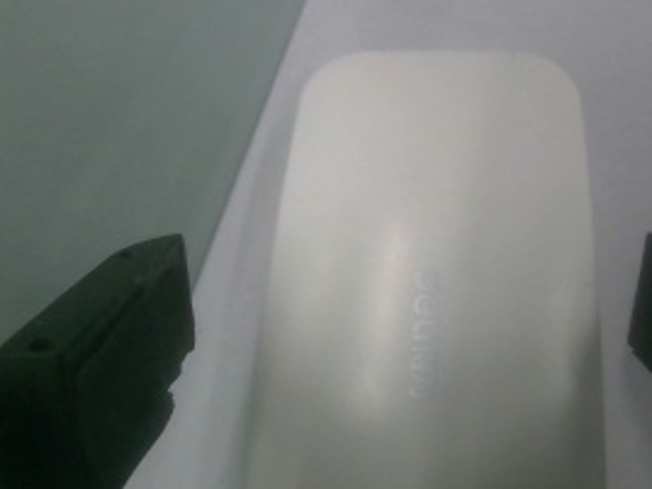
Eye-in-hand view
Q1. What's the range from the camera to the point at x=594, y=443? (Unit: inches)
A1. The camera is 3.9 in from the point at x=594, y=443.

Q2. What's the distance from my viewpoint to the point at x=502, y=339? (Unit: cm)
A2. It's 10.2 cm away.

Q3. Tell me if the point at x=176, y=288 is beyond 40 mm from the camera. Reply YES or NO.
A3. YES

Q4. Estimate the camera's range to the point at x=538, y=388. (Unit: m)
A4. It's about 0.102 m away.

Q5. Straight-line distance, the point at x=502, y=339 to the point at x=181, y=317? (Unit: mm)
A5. ~60 mm

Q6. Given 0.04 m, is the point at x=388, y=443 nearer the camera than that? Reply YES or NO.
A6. NO

